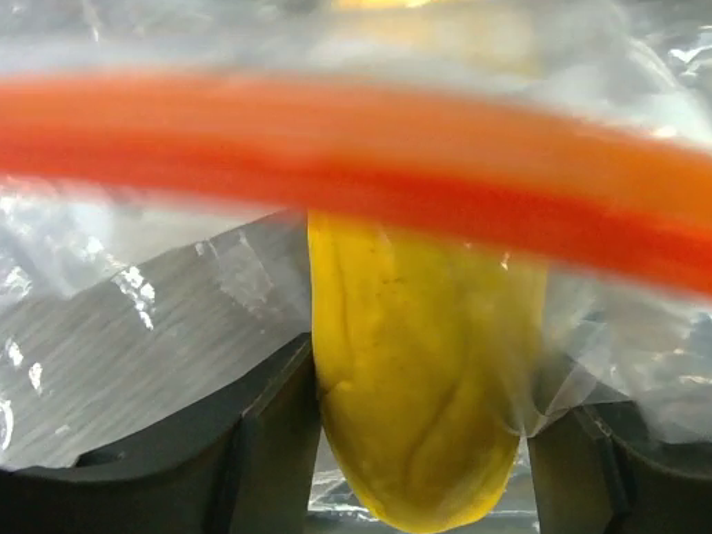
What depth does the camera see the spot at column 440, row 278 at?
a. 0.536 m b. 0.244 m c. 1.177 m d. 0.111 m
d
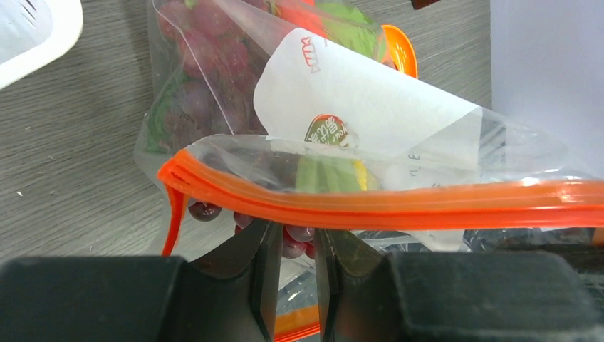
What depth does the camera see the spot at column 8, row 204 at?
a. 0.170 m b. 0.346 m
a
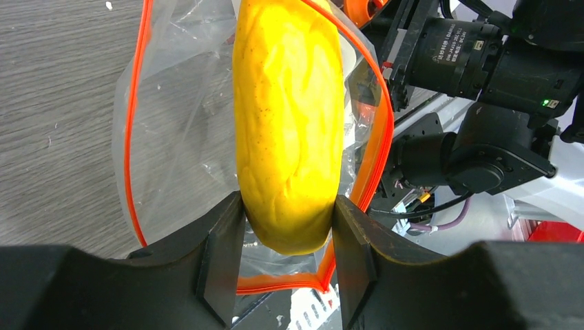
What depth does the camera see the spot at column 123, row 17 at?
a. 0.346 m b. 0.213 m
b
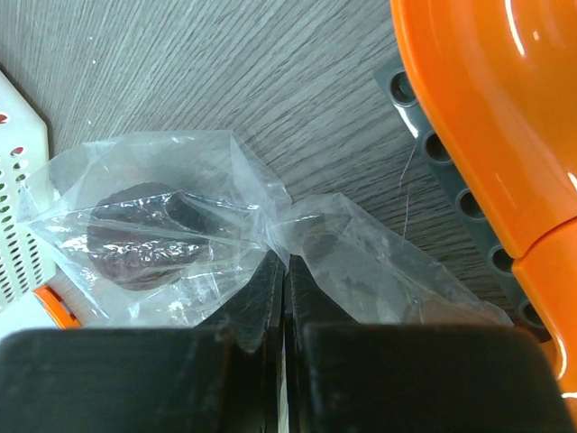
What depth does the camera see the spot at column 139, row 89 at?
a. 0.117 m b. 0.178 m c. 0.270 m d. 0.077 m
b
